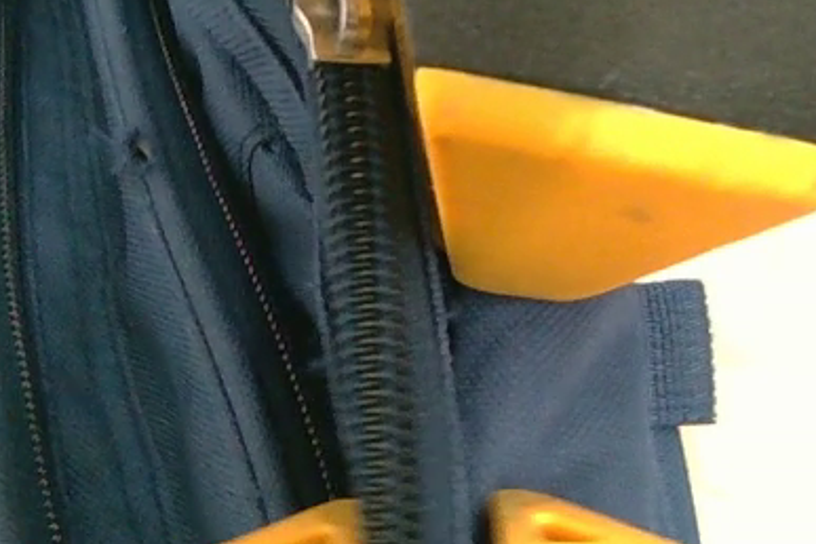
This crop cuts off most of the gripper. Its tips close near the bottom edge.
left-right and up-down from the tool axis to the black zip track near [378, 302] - left: 0.7 centimetres; up: 2.8 centimetres
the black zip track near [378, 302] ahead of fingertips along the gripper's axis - 0.6 centimetres
